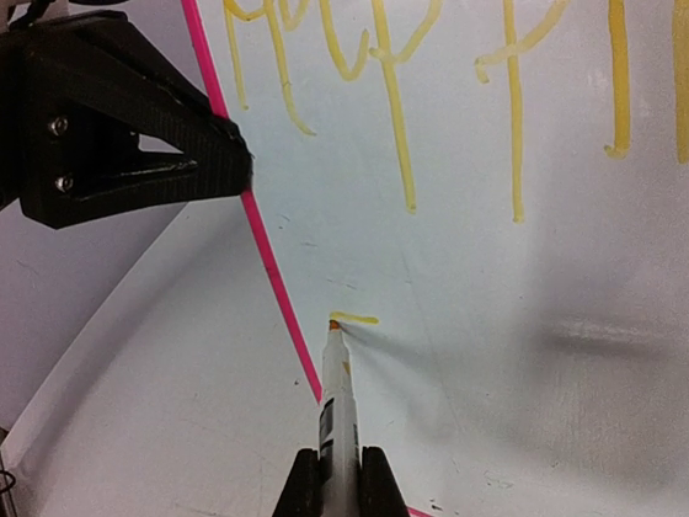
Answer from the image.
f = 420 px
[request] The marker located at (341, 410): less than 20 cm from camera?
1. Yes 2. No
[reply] 1
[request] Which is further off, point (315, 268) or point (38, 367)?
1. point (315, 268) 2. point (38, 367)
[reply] 2
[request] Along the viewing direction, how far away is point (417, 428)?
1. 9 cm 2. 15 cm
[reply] 2
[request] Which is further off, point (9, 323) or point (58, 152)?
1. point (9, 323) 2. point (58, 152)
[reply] 1
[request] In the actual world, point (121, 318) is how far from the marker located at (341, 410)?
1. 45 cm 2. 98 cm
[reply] 1
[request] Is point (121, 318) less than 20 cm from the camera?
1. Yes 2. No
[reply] 2
